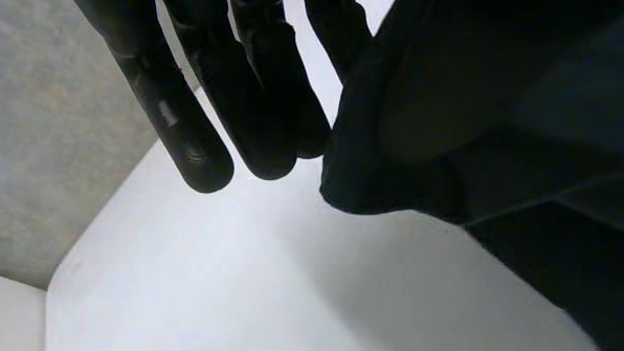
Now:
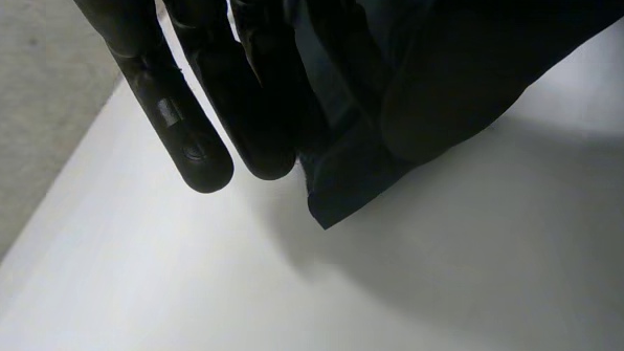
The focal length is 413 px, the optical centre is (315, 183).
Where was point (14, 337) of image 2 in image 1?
[108, 302]
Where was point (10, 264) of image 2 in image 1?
[92, 240]
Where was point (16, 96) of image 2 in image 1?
[110, 104]
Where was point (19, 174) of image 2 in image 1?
[103, 167]
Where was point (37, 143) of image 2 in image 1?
[120, 142]
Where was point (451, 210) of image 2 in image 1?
[450, 270]
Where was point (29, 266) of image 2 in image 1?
[114, 246]
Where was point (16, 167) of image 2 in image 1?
[101, 160]
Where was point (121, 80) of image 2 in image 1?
hidden
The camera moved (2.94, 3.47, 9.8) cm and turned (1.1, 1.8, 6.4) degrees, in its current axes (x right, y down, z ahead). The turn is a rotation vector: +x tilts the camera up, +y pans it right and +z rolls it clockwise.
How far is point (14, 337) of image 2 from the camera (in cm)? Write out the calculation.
Match in image 1: (108, 302)
Lens distortion: small
With the camera's turn undone = (108, 302) rotated by (-1.1, -1.8, -6.4) degrees = (106, 336)
Disparity in x = 106 − 14 = 92 px
Pixels from centre = 106 − 315 = -209 px
Depth = (focal length × move right − pixels from centre × move ahead) / disparity = (413 × 2.94 − (-209) × 9.8) / 92 = (1214.22 − (-2048.2)) / 92 = 3262.42 / 92 = 35.5 cm
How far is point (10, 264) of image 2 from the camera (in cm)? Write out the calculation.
Match in image 1: (92, 240)
Lens distortion: small
With the camera's turn undone = (92, 240) rotated by (-1.1, -1.8, -6.4) degrees = (83, 275)
Disparity in x = 83 − 10 = 73 px
Pixels from centre = 83 − 315 = -232 px
Depth = (focal length × move right − pixels from centre × move ahead) / disparity = (413 × 2.94 − (-232) × 9.8) / 73 = (1214.22 − (-2273.6)) / 73 = 3487.82 / 73 = 47.8 cm
